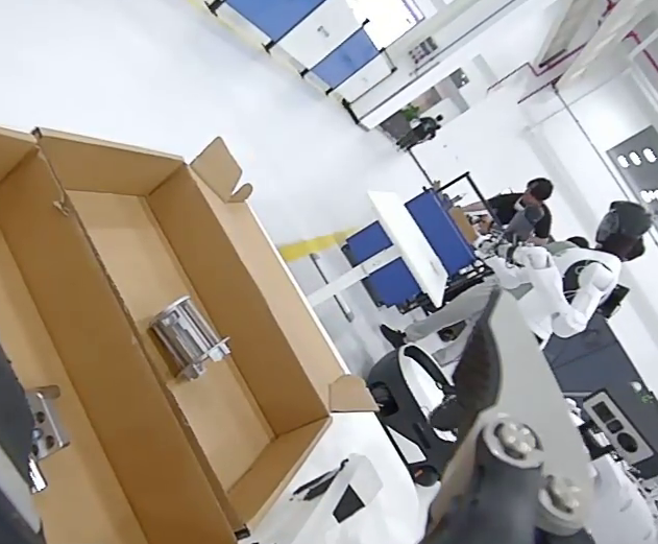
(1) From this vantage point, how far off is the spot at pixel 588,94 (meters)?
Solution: 7.16m
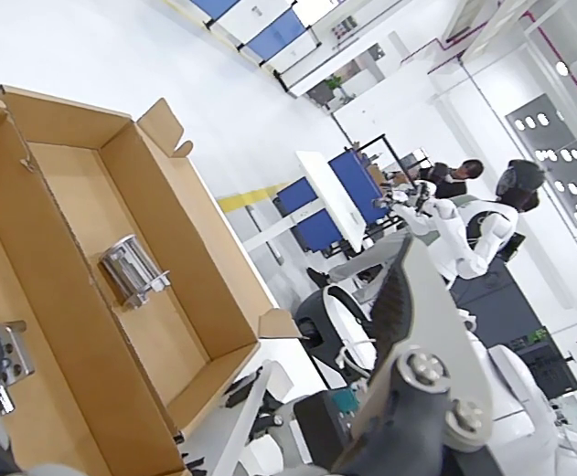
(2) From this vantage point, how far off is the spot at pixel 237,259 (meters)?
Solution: 0.76m
